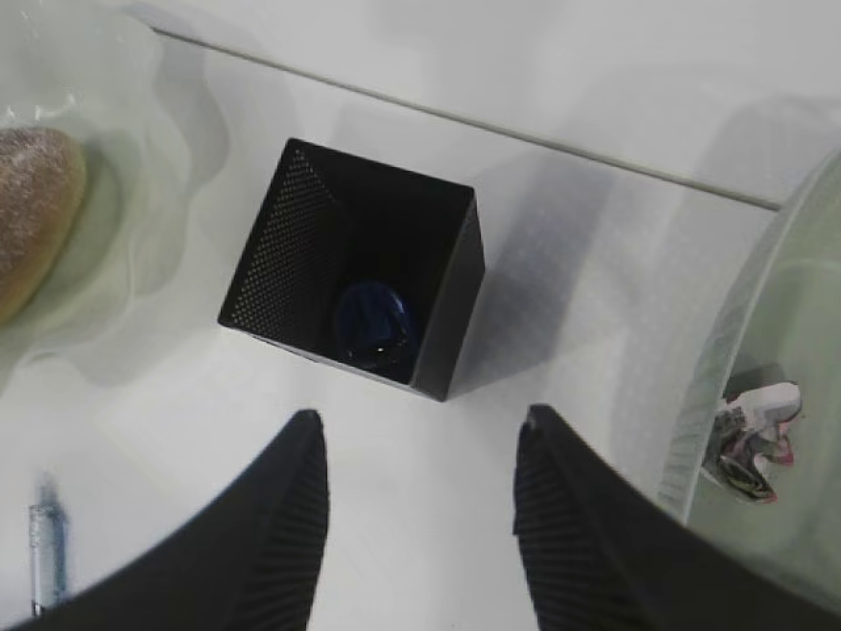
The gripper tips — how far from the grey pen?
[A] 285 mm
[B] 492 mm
A
